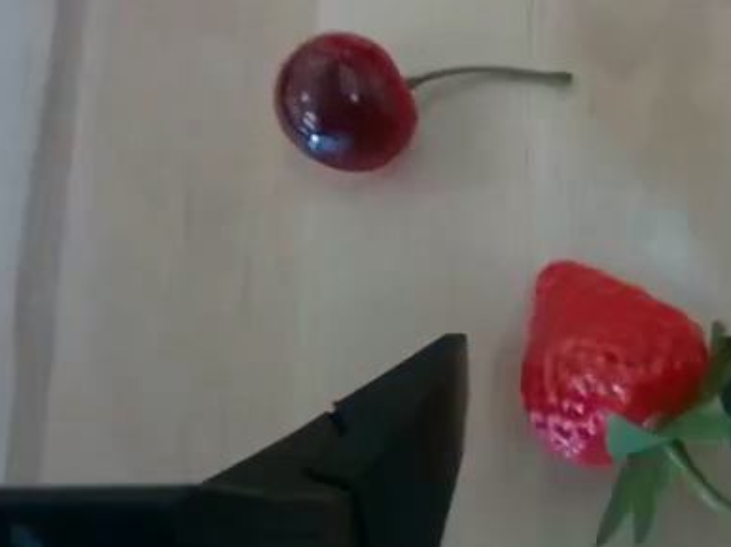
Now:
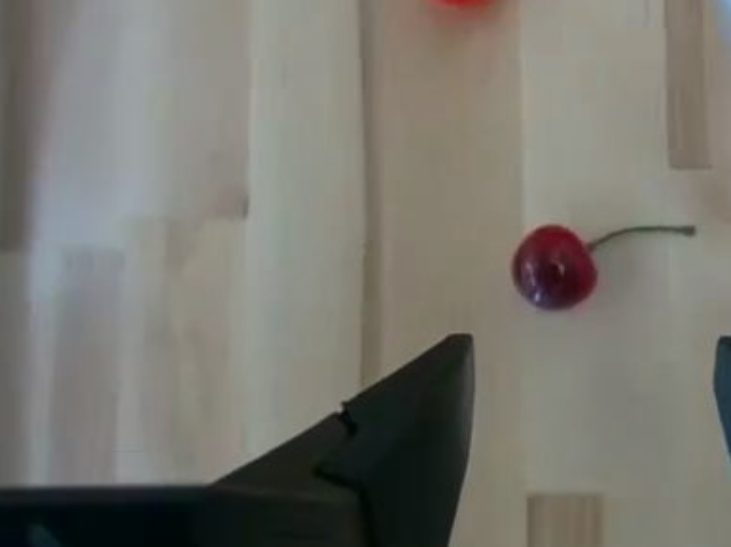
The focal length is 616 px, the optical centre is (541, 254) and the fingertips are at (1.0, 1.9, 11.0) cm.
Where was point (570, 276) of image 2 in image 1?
[371, 113]
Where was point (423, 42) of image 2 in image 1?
out of view
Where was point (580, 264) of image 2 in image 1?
[391, 101]
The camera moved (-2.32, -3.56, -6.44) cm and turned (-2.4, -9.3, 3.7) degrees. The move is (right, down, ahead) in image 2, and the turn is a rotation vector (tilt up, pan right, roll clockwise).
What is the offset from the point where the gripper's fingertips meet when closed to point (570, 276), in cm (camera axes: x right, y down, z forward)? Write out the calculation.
Match in image 1: (371, 113)
Lens distortion: small
Without the rotation = (371, 113) rotated by (2.4, 9.3, -3.7) degrees = (464, 98)
Shift in y = 98 − 276 = -178 px
Pixels from centre = 98 − 254 = -156 px
Depth = (focal length × move down − pixels from centre × move ahead) / shift = (616 × (-3.56) − (-156) × (-6.44)) / (-178) = (-2192.96 − 1004.64) / (-178) = -3197.6 / (-178) = 18.0 cm
Right of the camera = (x − centre x) × depth / focal length = (570 − 541) × 18.0 / 616 = 0.8 cm
Down from the camera = (y − centre y) × depth / focal length = (276 − 254) × 18.0 / 616 = 0.6 cm
From the fingertips = (right, down, depth) − fingertips = (0.8, 0.6, 18.0) − (1.0, 1.9, 11.0) = (-0.2, -1.3, 7.0) cm
Would the fingertips close on that exact spot? no
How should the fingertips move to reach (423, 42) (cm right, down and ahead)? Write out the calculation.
Match in image 1: out of view, so can't triangulate
Estimated depth ≈ 20.5 cm
Right of the camera = (x − centre x) × depth / focal length = (423 − 541) × 20.5 / 616 = -3.9 cm
Down from the camera = (y − centre y) × depth / focal length = (42 − 254) × 20.5 / 616 = -7.1 cm
From the fingertips = (right, down, depth) − fingertips = (-3.9, -7.1, 20.5) − (1.0, 1.9, 11.0) = (-4.9, -9.0, 9.5) cm
Would the fingertips close on that exact spot? no
